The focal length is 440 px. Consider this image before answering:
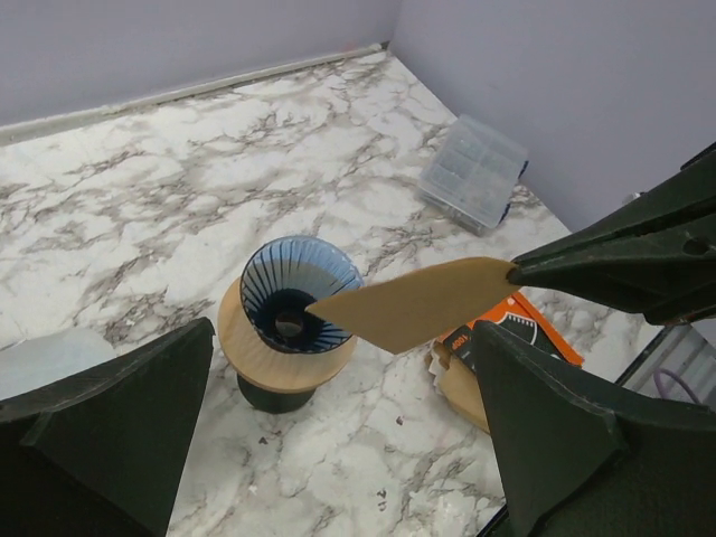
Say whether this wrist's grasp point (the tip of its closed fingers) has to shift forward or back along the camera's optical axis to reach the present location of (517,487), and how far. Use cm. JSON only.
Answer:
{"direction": "back", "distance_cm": 4.2}

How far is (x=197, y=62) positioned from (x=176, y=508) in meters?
0.62

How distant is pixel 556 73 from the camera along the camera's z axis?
677 millimetres

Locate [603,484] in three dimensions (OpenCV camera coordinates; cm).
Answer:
(3.9, 3.4, 6.9)

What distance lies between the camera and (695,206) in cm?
19.1

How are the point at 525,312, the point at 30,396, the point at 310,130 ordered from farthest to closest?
the point at 310,130 → the point at 525,312 → the point at 30,396

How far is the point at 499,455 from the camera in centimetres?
12.1

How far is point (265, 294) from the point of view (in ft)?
1.17

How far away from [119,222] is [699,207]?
1.879 ft

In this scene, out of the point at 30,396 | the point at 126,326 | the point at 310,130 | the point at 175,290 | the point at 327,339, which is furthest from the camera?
the point at 310,130

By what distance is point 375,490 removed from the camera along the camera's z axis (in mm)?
459

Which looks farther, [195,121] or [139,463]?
[195,121]

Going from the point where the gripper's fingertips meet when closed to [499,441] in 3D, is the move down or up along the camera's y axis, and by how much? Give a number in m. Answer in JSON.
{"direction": "down", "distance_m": 0.027}

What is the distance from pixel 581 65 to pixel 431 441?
1.895 ft

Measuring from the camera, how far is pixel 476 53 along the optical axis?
2.528ft

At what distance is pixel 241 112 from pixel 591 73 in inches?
21.00

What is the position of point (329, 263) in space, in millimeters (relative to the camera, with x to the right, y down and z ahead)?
(-26, -9, 359)

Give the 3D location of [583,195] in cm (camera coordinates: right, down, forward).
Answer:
(37.0, -13.1, 72.7)

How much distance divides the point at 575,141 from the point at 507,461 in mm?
710

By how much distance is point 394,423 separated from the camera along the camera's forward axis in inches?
19.69

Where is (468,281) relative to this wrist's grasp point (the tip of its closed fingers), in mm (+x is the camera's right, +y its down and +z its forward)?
(62, -15, 80)

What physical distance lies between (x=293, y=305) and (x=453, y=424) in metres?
0.26

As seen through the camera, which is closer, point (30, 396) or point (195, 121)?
point (30, 396)

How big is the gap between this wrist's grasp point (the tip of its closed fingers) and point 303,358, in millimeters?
223

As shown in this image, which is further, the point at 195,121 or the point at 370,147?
the point at 370,147

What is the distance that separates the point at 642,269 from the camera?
0.720ft

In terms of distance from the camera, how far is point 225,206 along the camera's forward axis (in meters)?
0.59
